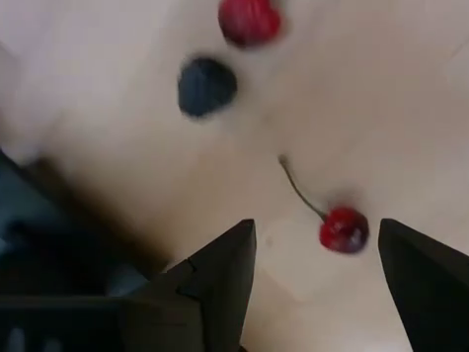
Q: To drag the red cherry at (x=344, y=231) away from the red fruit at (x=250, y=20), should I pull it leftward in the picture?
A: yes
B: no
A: B
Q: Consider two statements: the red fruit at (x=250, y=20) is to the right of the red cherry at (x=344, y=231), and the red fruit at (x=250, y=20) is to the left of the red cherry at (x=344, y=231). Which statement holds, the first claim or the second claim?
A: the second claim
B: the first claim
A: A
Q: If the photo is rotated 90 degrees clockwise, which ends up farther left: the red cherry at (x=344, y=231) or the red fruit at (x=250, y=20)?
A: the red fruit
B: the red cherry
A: B
